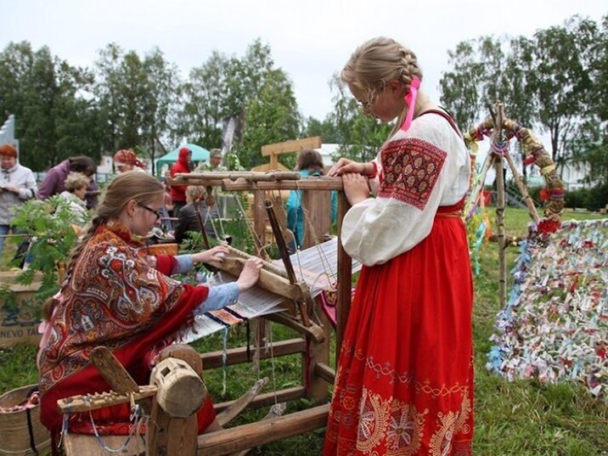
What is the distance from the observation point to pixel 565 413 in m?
3.10

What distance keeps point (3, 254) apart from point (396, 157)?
8015mm

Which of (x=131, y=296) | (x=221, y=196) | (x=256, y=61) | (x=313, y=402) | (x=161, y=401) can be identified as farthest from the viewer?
(x=256, y=61)

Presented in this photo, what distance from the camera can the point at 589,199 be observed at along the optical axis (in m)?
27.4

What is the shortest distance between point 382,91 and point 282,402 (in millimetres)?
2101

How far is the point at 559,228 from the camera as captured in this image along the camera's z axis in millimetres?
3595

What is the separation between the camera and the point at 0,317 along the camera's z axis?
3962mm

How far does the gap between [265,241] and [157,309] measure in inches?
107

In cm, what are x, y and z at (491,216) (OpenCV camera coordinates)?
(575, -37, 1542)

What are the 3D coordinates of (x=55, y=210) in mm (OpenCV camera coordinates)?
(-2003, -144, 4038)

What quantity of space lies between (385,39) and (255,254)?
103 inches

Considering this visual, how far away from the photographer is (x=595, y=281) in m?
3.38

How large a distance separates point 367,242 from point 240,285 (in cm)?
71

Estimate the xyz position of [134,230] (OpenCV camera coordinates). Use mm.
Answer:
(-687, 10, 2031)

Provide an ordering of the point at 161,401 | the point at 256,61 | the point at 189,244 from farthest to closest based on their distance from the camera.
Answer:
the point at 256,61 → the point at 189,244 → the point at 161,401

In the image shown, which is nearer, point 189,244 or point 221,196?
point 189,244

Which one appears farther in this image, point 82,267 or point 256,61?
point 256,61

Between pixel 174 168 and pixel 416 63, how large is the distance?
5.50m

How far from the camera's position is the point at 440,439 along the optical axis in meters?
1.64

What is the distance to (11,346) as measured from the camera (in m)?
3.99

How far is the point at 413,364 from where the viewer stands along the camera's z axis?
1.67m

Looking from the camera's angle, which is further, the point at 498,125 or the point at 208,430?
the point at 498,125

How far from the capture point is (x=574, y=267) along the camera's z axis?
3.45m
